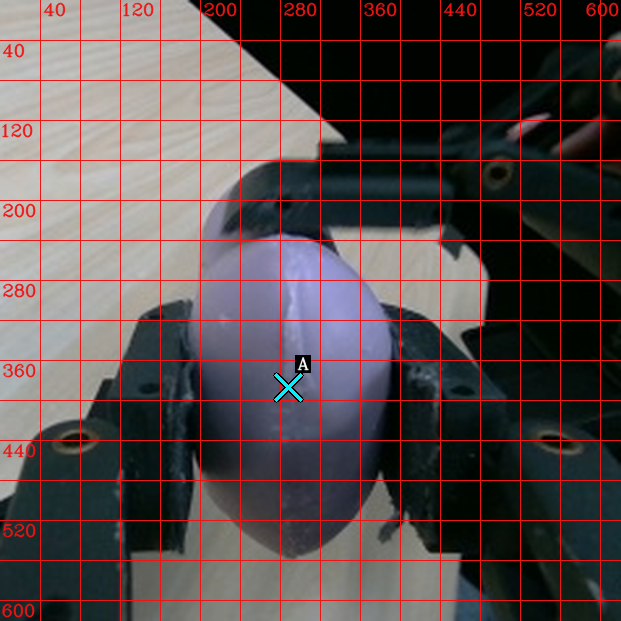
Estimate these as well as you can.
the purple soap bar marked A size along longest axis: 49mm
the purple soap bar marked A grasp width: 29mm
